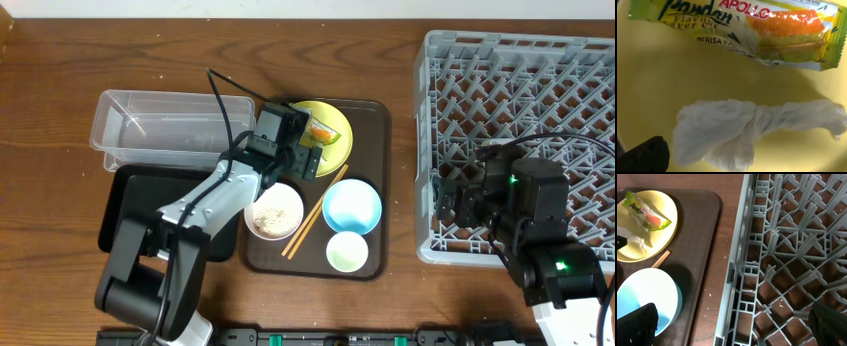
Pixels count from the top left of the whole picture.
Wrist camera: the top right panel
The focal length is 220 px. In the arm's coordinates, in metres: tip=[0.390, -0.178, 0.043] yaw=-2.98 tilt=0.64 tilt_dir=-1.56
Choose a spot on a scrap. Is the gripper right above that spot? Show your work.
Scrap: at (745, 129)
Spot straight below the gripper: (753, 139)
Gap right in the image ≈ -0.004 m
Gap up in the image ≈ 0.006 m
Image right, in the arm's axes = (cos(yaw), sin(yaw)) = (cos(-2.98), sin(-2.98)) = (-0.987, -0.161)
Image up, in the arm's axes = (-sin(yaw), cos(yaw)) = (0.161, -0.987)
Move = gap right × image right + gap up × image up = -0.004 × (-0.987, -0.161) + 0.006 × (0.161, -0.987) = (0.005, -0.005) m
Target = tip + move = (0.390, -0.178) + (0.005, -0.005) = (0.395, -0.183) m
Length of the move = √(0.005² + (-0.005)²) = 0.007 m
Lined up (within 0.02 m)? 0.007 < 0.02, so yes
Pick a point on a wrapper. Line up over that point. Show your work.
Wrapper: at (745, 18)
Spot straight below the gripper: (753, 139)
Gap right in the image ≈ -0.005 m
Gap up in the image ≈ 0.074 m
Image right, in the arm's axes = (cos(yaw), sin(yaw)) = (cos(-2.98), sin(-2.98)) = (-0.987, -0.161)
Image up, in the arm's axes = (-sin(yaw), cos(yaw)) = (0.161, -0.987)
Move = gap right × image right + gap up × image up = -0.005 × (-0.987, -0.161) + 0.074 × (0.161, -0.987) = (0.017, -0.072) m
Target = tip + move = (0.390, -0.178) + (0.017, -0.072) = (0.407, -0.250) m
Length of the move = √(0.017² + (-0.072)²) = 0.074 m
Lined up already (within 0.02 m)? 0.074 ≥ 0.02, so no
